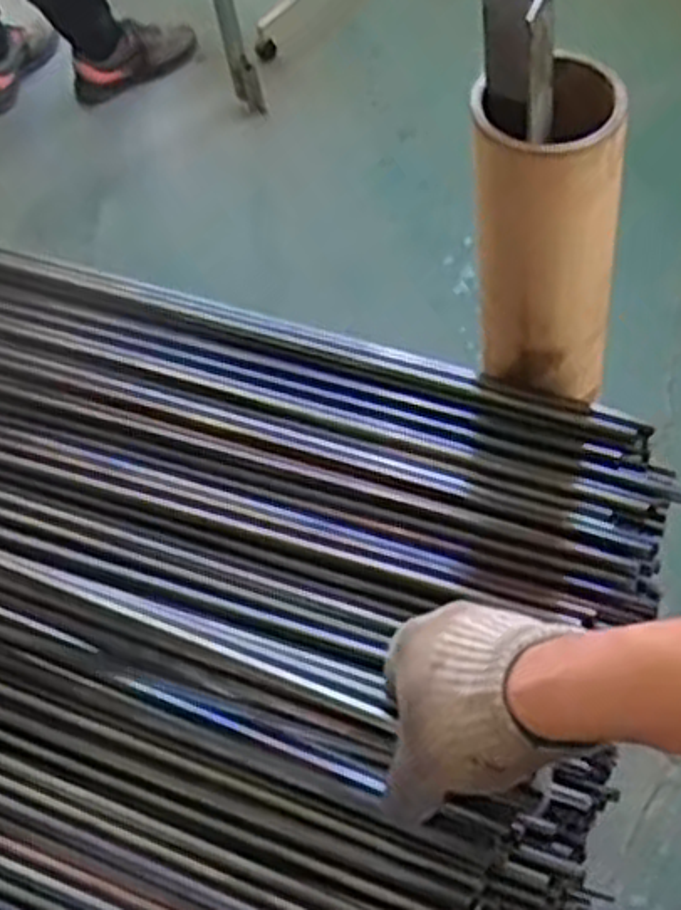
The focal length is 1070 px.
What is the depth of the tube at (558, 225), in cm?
68.9
